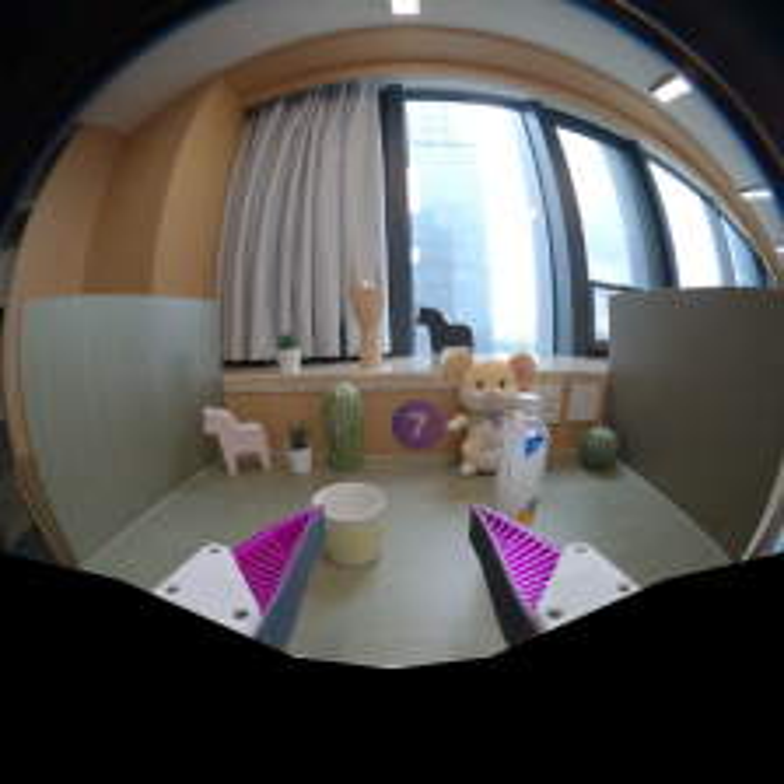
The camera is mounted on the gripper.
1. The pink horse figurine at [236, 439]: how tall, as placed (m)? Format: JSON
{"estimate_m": 0.146}
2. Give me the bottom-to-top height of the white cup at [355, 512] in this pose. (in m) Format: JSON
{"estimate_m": 0.086}
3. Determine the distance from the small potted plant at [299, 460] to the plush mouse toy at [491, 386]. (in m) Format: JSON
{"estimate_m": 0.421}
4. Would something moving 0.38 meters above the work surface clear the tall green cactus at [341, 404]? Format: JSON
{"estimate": true}
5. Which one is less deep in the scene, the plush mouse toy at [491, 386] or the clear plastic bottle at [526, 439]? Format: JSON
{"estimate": "clear plastic bottle"}
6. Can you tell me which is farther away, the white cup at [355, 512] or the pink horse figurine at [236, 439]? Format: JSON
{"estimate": "pink horse figurine"}
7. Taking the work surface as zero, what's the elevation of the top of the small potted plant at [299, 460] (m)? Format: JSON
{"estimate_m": 0.095}
